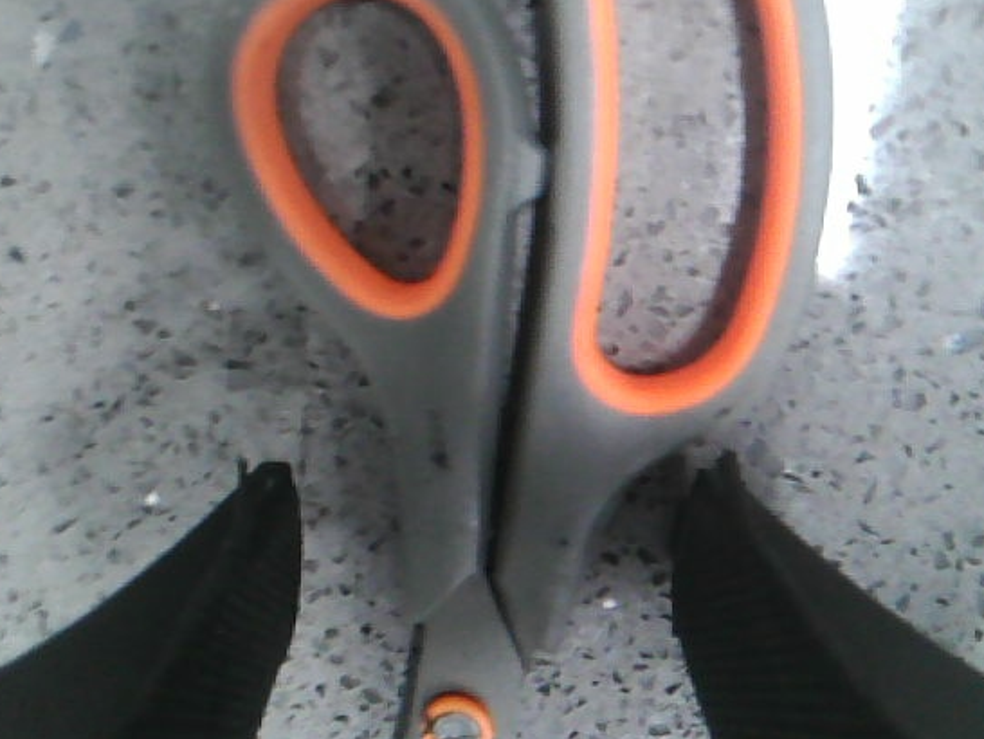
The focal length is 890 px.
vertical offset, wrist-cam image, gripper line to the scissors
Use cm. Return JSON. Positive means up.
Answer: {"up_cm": 1.0}
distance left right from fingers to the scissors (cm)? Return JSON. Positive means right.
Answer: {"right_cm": 0.4}
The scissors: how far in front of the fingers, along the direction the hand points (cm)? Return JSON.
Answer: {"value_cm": 0.7}
